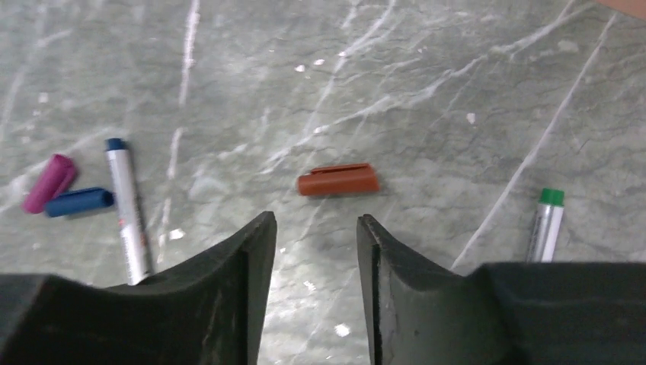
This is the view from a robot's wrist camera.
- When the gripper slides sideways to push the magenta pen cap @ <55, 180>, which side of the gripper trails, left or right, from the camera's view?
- Right
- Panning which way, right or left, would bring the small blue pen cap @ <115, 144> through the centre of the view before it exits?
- Left
